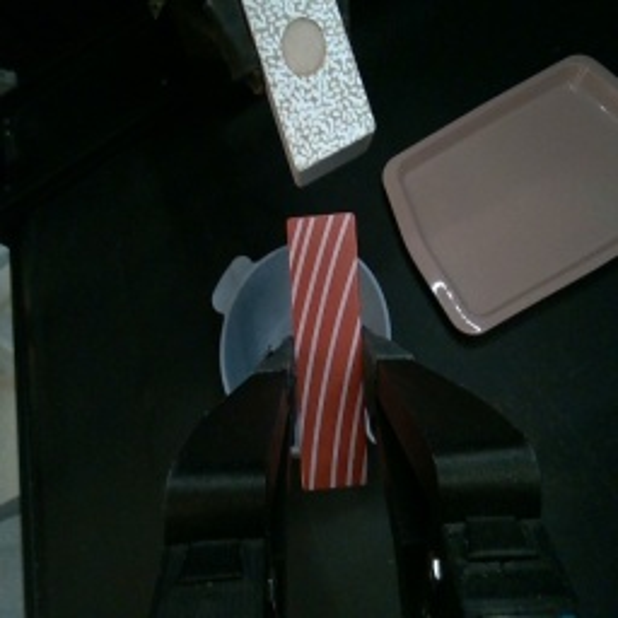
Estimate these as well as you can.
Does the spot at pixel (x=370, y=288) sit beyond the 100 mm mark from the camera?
Yep.

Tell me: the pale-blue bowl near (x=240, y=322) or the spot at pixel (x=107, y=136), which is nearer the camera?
The pale-blue bowl near (x=240, y=322).

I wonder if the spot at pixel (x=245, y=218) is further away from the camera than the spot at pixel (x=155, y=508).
Yep.

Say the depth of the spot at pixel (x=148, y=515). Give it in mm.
284 mm.

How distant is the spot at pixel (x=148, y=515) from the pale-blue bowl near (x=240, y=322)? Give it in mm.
129 mm.

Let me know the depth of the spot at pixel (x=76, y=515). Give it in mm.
295 mm.

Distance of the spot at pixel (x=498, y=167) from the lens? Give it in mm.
343 mm.

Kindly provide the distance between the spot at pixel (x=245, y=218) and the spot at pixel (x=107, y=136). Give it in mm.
202 mm.

